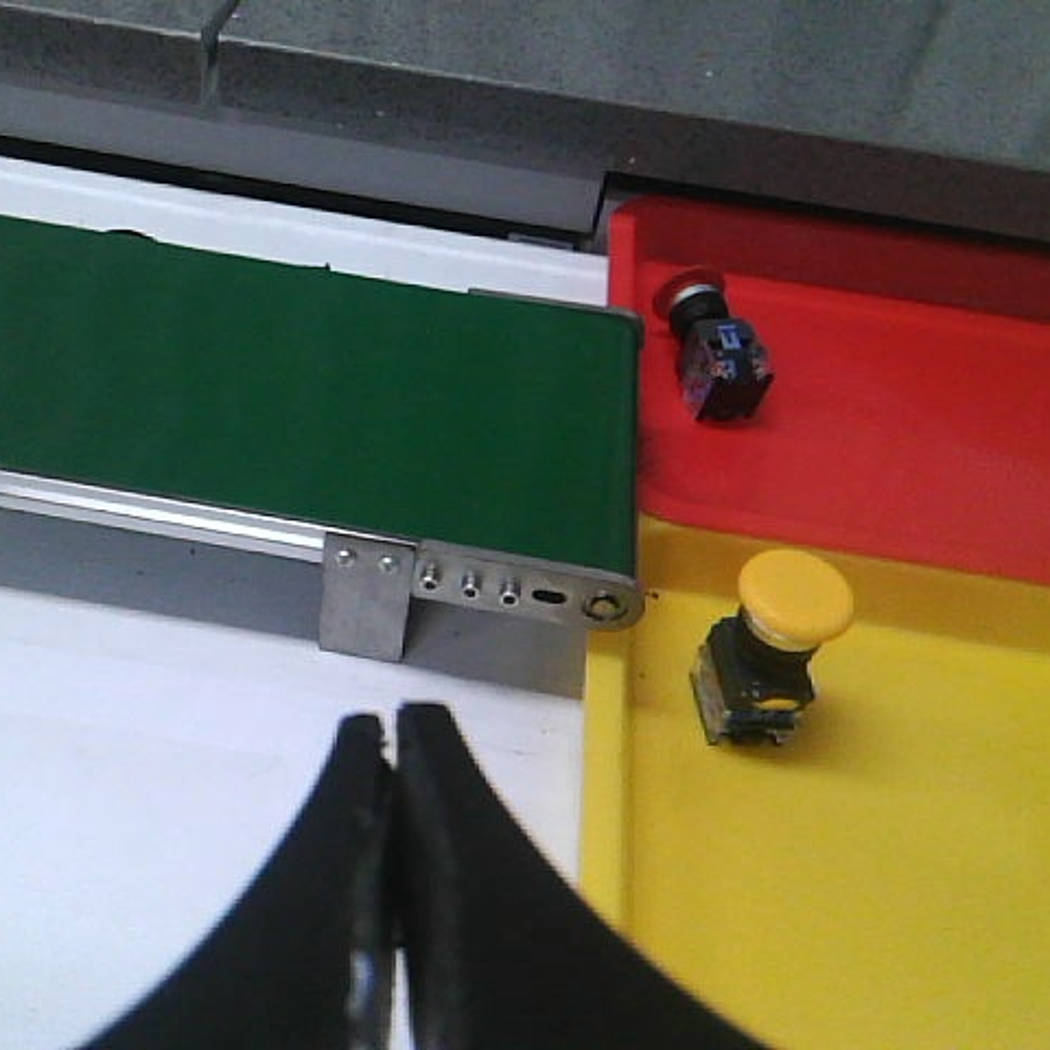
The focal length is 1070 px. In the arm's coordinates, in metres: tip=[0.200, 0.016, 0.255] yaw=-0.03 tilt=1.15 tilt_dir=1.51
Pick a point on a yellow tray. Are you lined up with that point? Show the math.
Yellow tray: pixel (915, 873)
Where the gripper would land if it went straight down: below the picture
Gap right in the picture ≈ 0.190 m
Gap up in the picture ≈ 0.113 m
Picture right, in the arm's axes = (cos(yaw), sin(yaw)) = (cos(-0.03), sin(-0.03)) = (1.000, -0.030)
Picture up, in the arm's axes = (-sin(yaw), cos(yaw)) = (0.030, 1.000)
Move = gap right × picture right + gap up × picture up = 0.190 × (1.000, -0.030) + 0.113 × (0.030, 1.000) = (0.193, 0.107) m
Goal = tip + move = (0.200, 0.016) + (0.193, 0.107) = (0.393, 0.123) m
Length of the move = √(0.193² + 0.107²) = 0.221 m
Lined up (within 0.02 m)? 0.221 ≥ 0.02, so no
